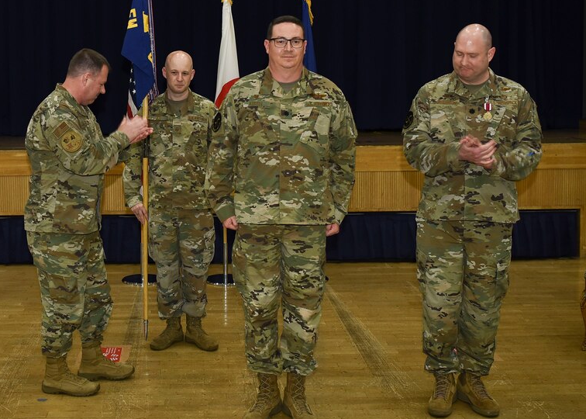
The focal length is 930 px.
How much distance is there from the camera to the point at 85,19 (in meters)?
9.21

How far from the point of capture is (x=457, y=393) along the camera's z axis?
4.41 metres

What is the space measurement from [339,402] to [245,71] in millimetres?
5455

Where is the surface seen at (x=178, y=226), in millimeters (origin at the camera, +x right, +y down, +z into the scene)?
(-649, 95, 5277)

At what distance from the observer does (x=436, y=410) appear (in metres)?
4.21

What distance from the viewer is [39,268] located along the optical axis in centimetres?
443

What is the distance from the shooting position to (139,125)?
4.55 m

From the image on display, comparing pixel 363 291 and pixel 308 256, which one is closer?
pixel 308 256

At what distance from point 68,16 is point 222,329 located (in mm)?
4674

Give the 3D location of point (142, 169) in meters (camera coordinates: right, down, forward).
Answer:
(-0.87, -0.23, 5.39)

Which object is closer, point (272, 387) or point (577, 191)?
point (272, 387)

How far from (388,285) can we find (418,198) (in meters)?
1.01

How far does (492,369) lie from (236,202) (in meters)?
1.88

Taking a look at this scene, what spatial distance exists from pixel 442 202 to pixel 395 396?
1.03m

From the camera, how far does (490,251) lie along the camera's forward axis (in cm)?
409

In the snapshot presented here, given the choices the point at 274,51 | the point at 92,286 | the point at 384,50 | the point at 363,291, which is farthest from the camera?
the point at 384,50

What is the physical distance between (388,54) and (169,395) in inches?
225

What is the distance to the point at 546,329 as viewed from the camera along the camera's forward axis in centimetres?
581

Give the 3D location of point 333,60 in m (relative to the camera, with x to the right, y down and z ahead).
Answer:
(0.41, -1.50, 9.43)

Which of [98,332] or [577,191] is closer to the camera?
[98,332]

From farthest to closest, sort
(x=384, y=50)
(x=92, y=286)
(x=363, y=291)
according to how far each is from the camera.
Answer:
1. (x=384, y=50)
2. (x=363, y=291)
3. (x=92, y=286)

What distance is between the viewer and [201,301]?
17.7 feet

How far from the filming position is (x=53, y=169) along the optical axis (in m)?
4.31
